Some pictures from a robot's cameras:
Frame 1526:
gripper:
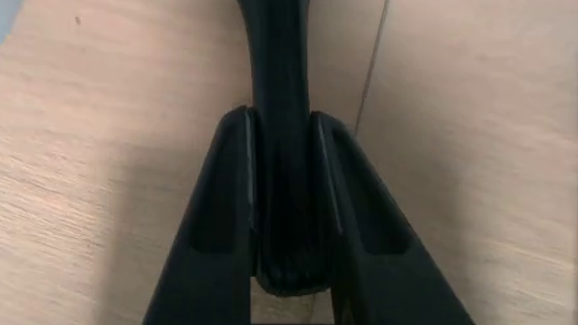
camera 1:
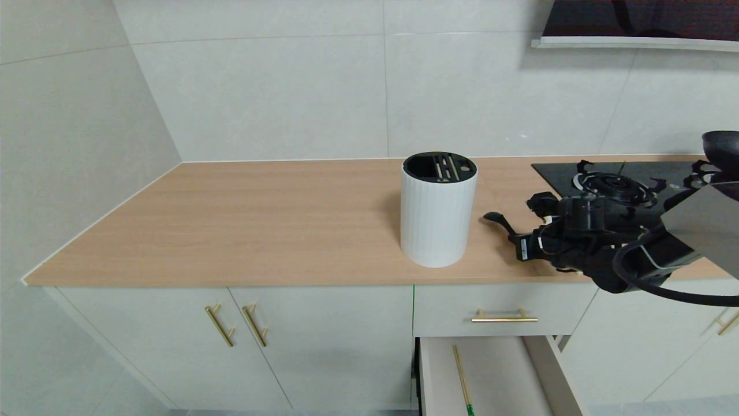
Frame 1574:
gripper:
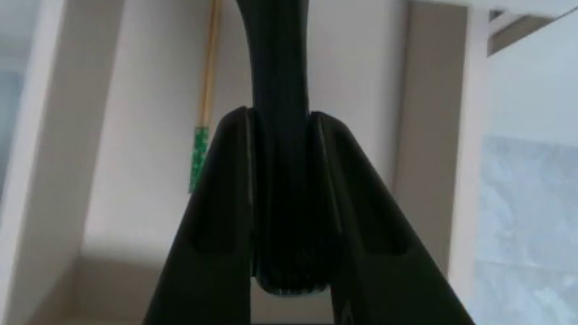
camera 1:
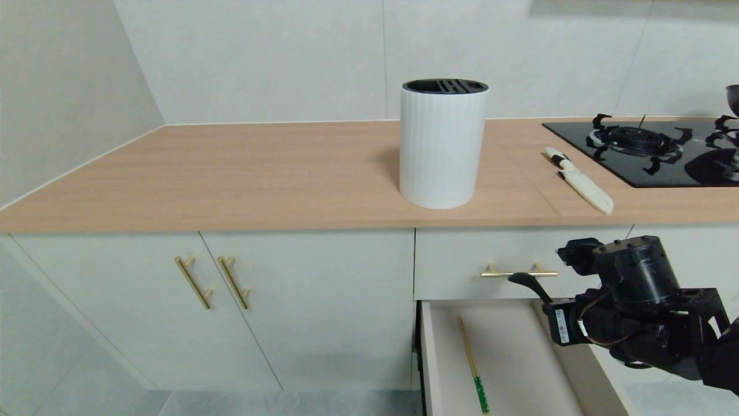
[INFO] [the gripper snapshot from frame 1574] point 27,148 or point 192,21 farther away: point 192,21
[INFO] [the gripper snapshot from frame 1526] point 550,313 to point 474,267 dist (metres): 0.027
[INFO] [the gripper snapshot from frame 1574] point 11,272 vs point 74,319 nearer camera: point 11,272
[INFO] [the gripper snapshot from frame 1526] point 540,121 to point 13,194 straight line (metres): 0.185
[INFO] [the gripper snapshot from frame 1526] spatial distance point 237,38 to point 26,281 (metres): 0.110
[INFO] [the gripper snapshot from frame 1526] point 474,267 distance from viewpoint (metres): 0.146
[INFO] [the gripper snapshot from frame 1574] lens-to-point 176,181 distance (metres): 0.454
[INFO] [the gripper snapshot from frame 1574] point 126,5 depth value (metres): 0.452
